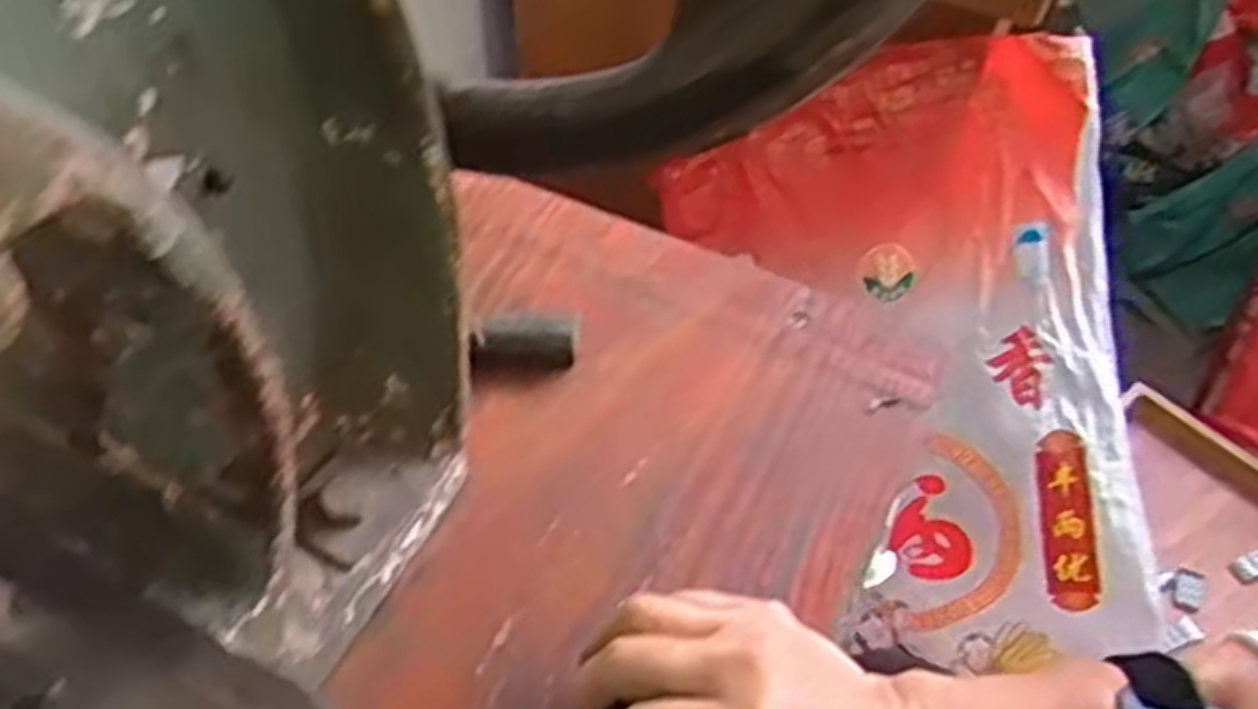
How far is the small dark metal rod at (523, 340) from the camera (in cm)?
51.1
